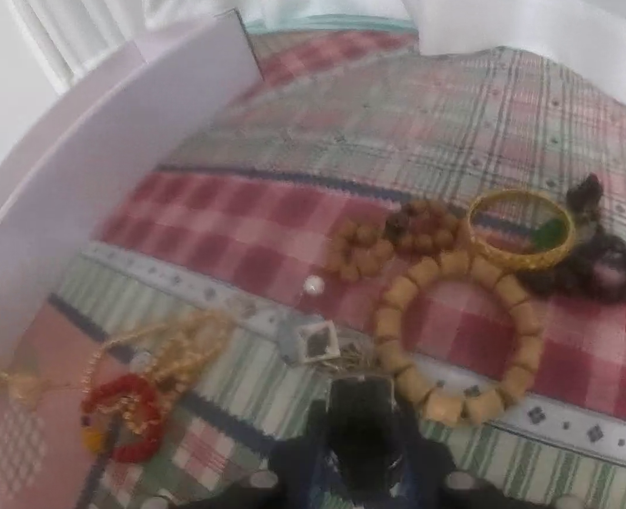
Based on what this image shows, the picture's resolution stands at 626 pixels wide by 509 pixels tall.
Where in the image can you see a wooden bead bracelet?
(453, 332)

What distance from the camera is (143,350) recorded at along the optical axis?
215 millimetres

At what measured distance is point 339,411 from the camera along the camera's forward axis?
0.104m

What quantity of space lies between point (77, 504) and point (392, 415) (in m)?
0.231

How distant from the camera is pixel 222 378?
0.615 ft

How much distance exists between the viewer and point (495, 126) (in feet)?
0.792

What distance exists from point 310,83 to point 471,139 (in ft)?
0.611

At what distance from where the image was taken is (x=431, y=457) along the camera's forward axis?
0.081 m

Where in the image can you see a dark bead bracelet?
[596,266]

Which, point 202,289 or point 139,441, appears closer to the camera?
point 139,441

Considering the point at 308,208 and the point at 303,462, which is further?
the point at 308,208

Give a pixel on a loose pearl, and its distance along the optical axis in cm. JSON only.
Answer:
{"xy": [312, 284], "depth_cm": 19.7}

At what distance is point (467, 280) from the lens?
0.583 ft

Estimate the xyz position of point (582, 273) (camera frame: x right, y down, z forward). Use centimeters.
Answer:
(13.6, 0.4, 14.7)

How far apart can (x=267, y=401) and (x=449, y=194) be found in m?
0.162

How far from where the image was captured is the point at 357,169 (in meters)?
0.249

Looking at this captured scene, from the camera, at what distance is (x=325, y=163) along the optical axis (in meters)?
0.261

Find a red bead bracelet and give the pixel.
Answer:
(131,421)

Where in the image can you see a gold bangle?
[520, 228]

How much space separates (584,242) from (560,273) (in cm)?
2.6

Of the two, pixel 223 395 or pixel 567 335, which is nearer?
pixel 567 335

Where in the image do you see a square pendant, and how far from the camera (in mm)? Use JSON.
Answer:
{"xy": [316, 343], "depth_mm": 175}

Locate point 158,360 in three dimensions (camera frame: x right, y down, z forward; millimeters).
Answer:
(-98, 62, 204)
